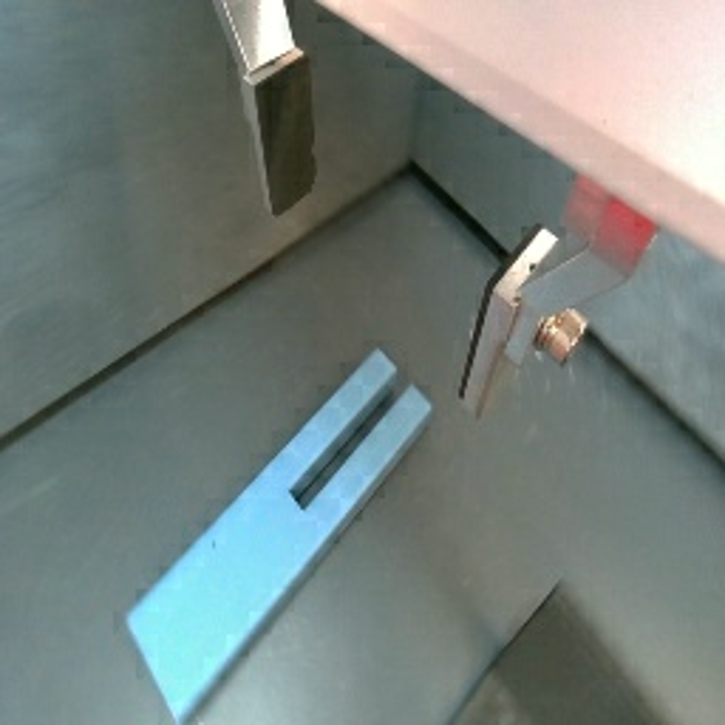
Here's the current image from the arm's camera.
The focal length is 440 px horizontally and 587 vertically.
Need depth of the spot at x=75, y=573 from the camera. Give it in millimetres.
200 millimetres.
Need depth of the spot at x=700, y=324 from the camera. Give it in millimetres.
230 millimetres.
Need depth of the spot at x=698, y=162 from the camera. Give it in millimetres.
52 millimetres.
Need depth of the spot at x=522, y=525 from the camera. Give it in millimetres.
216 millimetres.
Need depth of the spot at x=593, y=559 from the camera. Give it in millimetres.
210 millimetres.
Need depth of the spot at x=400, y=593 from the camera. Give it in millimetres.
201 millimetres.
